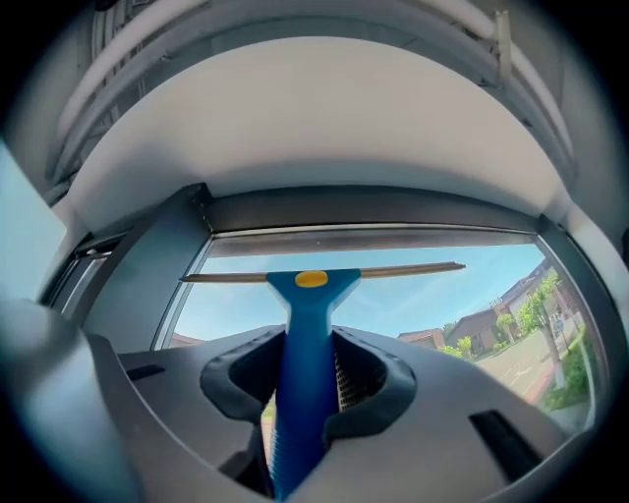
estimated depth of the spot at pixel (228,134) ... 21.6 centimeters
estimated depth of the spot at pixel (304,298) ... 10.6 centimeters
estimated depth of the spot at pixel (205,207) ... 28.3 centimeters
estimated depth of the spot at pixel (381,167) ... 27.4 centimeters
estimated depth of the spot at pixel (337,207) ... 31.1 centimeters
estimated depth of the spot at pixel (270,342) ... 7.5 centimeters
the spot at pixel (392,175) depth ... 28.6 centimeters
